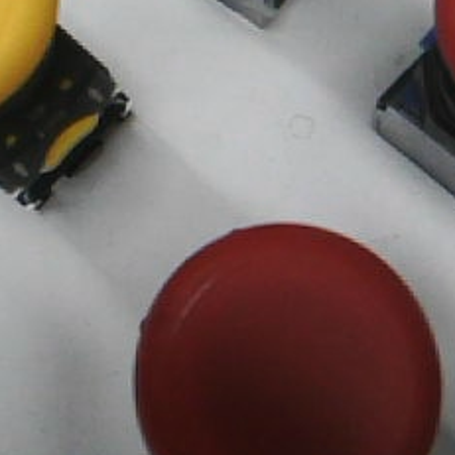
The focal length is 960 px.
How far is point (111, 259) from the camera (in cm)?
19.9
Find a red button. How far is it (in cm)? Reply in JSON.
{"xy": [288, 381], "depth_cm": 12.0}
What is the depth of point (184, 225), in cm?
20.0
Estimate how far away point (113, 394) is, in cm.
19.2
